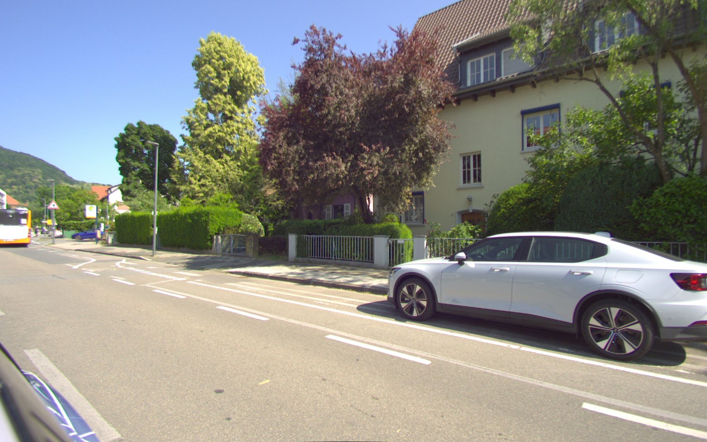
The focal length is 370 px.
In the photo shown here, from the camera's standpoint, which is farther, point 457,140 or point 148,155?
point 148,155

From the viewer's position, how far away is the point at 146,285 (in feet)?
32.9

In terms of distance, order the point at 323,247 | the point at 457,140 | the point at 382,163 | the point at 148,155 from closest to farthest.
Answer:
the point at 382,163 → the point at 323,247 → the point at 457,140 → the point at 148,155

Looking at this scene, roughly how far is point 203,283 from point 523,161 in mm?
12989

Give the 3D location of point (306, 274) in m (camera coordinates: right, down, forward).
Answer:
(-1.35, 1.73, 12.03)

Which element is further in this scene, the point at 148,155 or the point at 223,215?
the point at 148,155

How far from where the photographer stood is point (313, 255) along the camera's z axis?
14.9m

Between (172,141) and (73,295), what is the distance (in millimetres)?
37093

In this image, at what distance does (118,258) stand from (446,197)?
18.3 meters

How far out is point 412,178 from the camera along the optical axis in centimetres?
1318

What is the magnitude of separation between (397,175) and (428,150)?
1.90 meters

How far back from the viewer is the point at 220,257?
19.2 meters

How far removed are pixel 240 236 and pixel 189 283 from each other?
303 inches

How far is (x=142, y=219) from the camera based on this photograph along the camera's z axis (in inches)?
1006

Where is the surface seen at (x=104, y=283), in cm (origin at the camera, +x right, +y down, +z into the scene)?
(-689, 176, 1040)

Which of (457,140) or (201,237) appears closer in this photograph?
(457,140)

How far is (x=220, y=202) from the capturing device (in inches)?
975

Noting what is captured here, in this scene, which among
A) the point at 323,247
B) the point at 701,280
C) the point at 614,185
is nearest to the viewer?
the point at 701,280

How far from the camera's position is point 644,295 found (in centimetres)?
408

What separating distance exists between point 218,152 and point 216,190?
8.71 m

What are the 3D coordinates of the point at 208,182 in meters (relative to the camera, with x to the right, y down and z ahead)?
(-11.99, -3.08, 31.57)

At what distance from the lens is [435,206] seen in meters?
17.8

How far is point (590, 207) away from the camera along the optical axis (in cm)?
877
